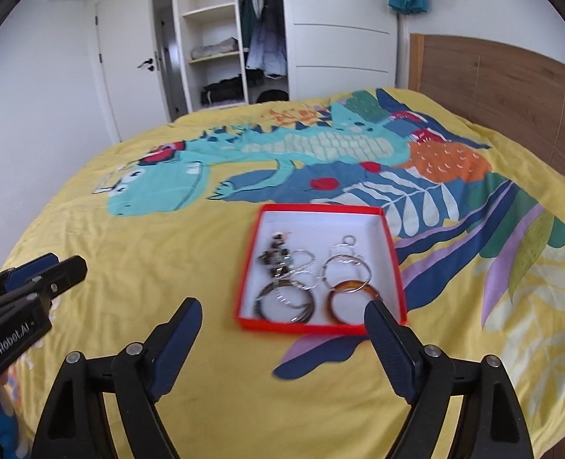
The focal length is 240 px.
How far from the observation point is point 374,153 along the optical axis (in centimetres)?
60.3

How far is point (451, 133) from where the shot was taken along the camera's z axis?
564 millimetres

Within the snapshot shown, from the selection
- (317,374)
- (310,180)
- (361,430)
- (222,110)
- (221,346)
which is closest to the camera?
(361,430)

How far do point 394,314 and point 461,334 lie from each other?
10.1cm

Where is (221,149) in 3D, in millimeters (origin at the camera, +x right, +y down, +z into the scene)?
(-189, -249, 693)

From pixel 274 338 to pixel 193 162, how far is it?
56.8 centimetres

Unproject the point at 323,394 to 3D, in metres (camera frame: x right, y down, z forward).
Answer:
(0.044, 0.177, 0.207)

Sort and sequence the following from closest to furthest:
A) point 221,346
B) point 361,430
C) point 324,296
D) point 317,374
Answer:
point 361,430 < point 317,374 < point 221,346 < point 324,296

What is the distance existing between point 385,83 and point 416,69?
0.34 metres

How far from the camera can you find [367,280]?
1.009 ft

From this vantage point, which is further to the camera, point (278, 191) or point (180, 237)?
point (278, 191)

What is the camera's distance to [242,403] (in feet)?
0.67

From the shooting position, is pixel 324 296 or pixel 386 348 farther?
pixel 324 296

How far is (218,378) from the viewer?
22.8 centimetres

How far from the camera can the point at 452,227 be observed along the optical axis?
0.36m

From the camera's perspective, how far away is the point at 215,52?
1216 mm

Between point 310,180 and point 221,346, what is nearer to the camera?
point 221,346

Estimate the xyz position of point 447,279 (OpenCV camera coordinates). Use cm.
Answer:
(24.5, 7.1, 28.3)

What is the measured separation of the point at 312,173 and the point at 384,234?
24.9cm

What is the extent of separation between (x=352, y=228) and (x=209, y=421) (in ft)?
1.17

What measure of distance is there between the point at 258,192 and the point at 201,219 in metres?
0.13

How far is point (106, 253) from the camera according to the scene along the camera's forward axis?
0.40 metres

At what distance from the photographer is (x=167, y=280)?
1.138 ft
